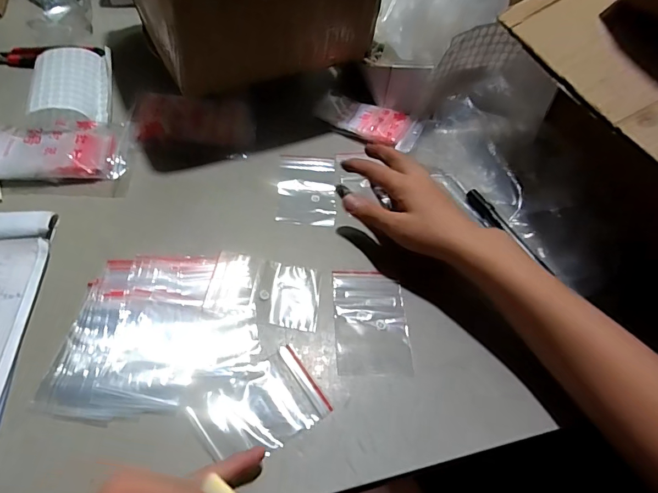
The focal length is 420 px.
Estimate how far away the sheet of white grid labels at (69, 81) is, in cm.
56.5
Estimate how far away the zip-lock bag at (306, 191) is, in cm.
50.4
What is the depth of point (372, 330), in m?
0.405
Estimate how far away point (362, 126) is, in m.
0.560
